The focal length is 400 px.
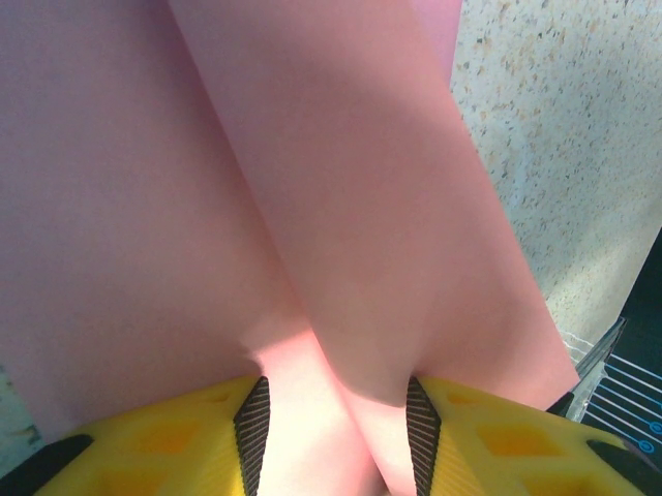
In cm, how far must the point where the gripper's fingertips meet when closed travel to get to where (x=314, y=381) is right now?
1.5

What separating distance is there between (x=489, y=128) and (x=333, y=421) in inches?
3.91

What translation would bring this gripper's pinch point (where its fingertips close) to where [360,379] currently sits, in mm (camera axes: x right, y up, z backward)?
(6, 1, -8)

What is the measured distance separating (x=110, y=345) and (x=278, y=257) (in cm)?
3.3

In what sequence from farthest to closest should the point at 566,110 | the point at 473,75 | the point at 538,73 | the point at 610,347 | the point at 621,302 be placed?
the point at 610,347 > the point at 621,302 > the point at 566,110 > the point at 538,73 > the point at 473,75

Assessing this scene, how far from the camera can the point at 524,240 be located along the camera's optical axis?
0.573ft

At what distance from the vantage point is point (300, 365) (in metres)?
0.100

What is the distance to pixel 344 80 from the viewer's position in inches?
2.81

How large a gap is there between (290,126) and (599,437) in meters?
0.071

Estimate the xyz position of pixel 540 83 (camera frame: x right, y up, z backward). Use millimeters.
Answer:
(68, 54, -130)

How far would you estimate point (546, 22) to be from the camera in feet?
0.387

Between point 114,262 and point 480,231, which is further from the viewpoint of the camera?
point 480,231

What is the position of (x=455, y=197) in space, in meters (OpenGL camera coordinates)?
(0.028, 0.011, -0.092)

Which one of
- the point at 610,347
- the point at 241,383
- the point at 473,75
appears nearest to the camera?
the point at 241,383

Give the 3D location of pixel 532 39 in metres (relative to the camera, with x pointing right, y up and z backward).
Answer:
(0.059, 0.061, -0.116)

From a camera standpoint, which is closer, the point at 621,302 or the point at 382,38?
the point at 382,38

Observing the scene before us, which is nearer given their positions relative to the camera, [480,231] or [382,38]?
[382,38]

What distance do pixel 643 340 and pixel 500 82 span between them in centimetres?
61.9

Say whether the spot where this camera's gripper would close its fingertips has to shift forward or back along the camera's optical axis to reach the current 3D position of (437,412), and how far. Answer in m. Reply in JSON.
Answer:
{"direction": "back", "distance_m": 0.023}

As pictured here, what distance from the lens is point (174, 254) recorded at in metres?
0.066

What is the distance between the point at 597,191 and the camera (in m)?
0.224

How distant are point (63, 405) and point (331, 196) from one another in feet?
0.186

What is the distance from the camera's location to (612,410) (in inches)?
23.58

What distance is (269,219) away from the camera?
7.6 centimetres

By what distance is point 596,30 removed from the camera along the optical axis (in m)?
0.144

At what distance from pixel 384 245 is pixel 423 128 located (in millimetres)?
26

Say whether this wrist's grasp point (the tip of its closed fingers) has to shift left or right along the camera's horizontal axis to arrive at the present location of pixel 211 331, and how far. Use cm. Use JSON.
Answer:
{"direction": "left", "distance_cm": 2.4}
